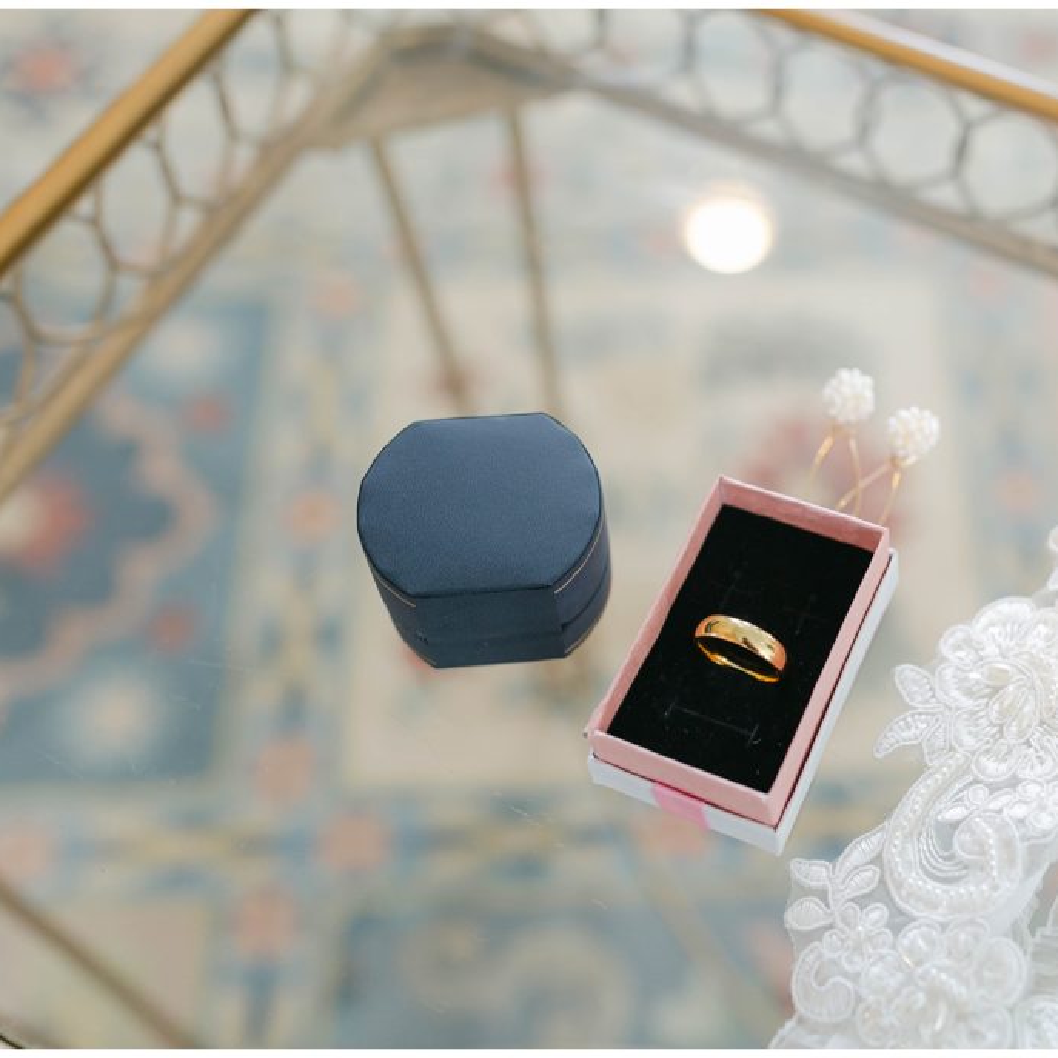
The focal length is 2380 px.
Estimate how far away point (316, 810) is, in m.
0.544
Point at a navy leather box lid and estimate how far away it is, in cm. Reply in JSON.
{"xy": [487, 538], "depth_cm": 51.3}
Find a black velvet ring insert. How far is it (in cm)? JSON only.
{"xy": [726, 696], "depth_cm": 51.6}
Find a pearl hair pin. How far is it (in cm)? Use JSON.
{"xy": [898, 433], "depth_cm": 57.3}
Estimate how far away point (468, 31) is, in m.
0.653
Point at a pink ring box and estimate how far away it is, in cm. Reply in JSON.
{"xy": [818, 712], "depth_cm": 50.8}
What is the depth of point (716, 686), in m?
0.517
